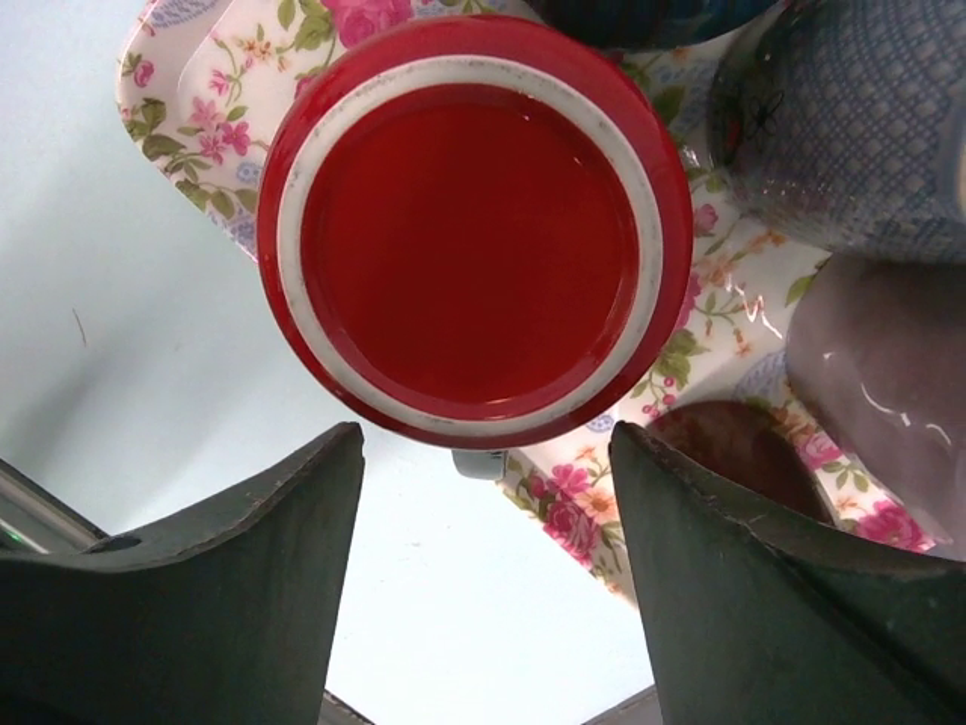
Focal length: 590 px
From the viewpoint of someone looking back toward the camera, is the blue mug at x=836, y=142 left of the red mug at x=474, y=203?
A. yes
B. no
A
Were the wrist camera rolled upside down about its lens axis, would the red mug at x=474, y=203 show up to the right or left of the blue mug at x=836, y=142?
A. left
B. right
B
